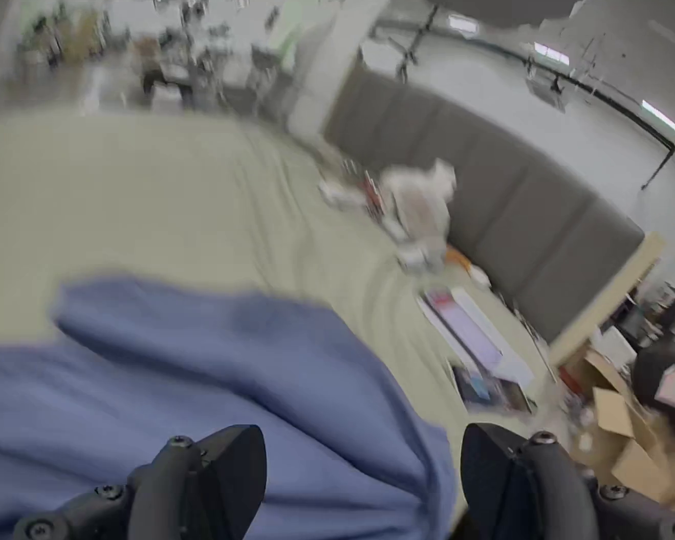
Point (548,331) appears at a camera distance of 56 centimeters.
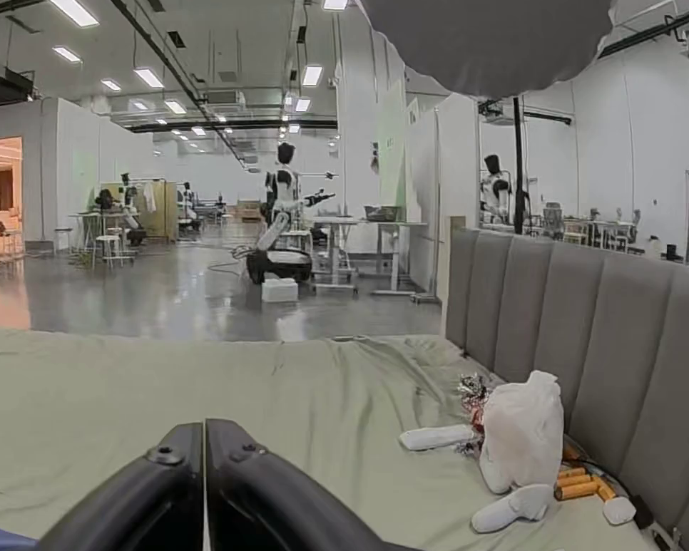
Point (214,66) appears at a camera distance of 736 centimeters.
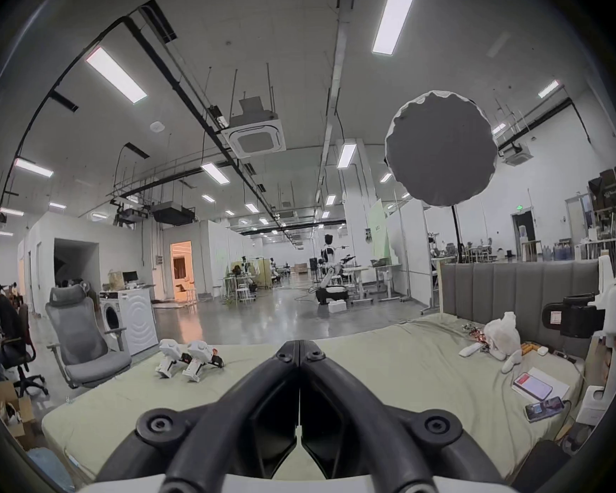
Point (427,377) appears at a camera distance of 56 centimeters.
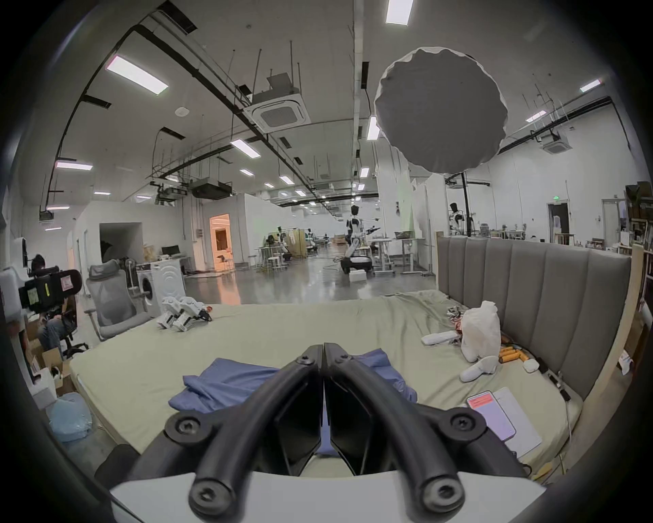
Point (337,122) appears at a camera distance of 573 centimeters.
